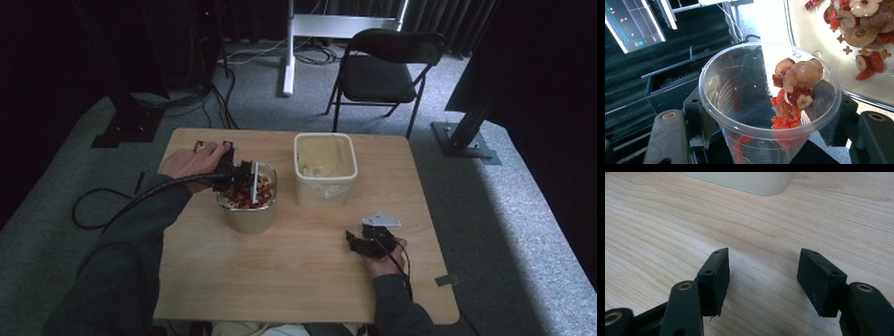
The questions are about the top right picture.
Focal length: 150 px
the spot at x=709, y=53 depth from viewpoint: 1.40 metres
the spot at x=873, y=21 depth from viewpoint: 0.08 metres
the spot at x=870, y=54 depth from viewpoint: 0.11 metres
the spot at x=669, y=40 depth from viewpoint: 1.80 metres
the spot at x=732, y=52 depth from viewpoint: 0.10 metres
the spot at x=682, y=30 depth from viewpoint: 1.84 metres
